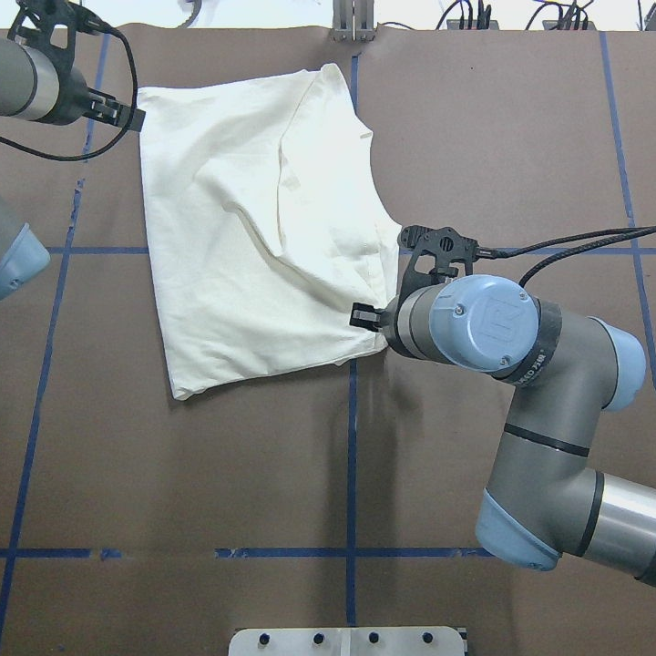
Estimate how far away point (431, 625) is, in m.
0.721
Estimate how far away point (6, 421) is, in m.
0.808
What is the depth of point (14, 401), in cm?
82.1
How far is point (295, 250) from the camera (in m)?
0.862
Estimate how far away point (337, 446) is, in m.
0.799
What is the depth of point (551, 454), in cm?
53.2
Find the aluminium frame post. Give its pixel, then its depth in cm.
(352, 20), 99.0 cm
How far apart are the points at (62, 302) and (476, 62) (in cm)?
72.5
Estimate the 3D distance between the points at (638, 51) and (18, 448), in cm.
108.1
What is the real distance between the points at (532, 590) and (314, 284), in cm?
46.9
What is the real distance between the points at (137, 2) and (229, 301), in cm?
72.0
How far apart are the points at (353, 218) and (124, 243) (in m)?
0.324
